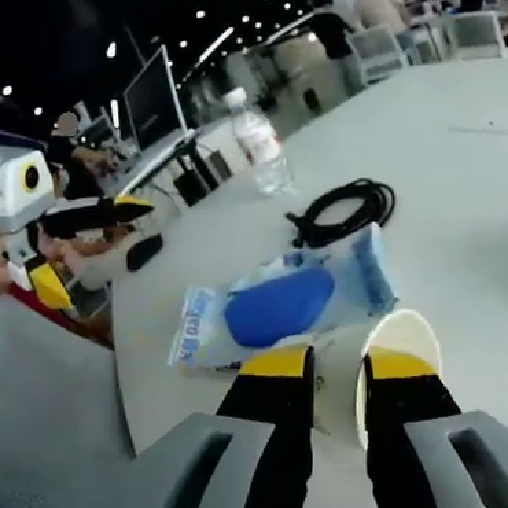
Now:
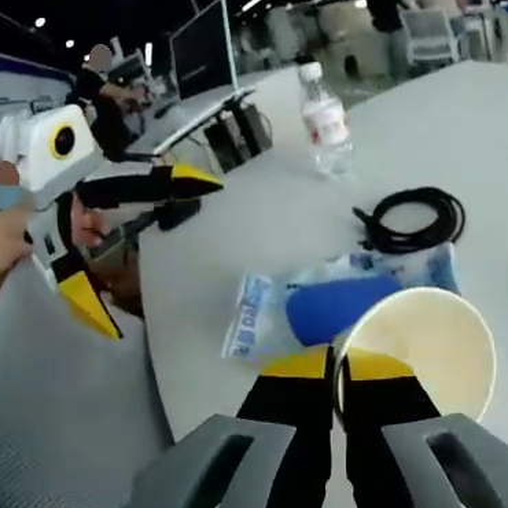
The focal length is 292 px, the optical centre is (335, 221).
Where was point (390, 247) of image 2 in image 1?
[320, 241]
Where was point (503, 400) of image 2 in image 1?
[449, 371]
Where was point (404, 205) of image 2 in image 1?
[336, 202]
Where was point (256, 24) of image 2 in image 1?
[215, 73]
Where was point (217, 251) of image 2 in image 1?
[174, 279]
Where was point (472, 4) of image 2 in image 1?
[416, 16]
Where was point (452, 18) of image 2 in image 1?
[398, 33]
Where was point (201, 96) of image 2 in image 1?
[157, 144]
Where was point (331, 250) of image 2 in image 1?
[268, 255]
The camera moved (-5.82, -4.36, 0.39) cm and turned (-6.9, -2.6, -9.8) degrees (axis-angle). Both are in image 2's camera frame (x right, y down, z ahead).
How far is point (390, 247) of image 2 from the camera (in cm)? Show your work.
In image 1: (320, 241)
Lens distortion: small
Without the rotation = (320, 241) rotated by (6.9, 2.6, 9.8) degrees = (333, 204)
Shift in x = 333 − 390 = -57 px
Pixels from centre = 333 − 335 = -2 px
Depth = (focal length × move right − pixels from centre × move ahead) / shift = (292 × (-5.82) − (-2) × 0.39) / (-57) = (-1699.44 − (-0.78)) / (-57) = -1698.66 / (-57) = 29.8 cm
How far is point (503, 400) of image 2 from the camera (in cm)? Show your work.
In image 1: (449, 371)
Lens distortion: too large to triangulate
Estimated depth ≈ 15.2 cm
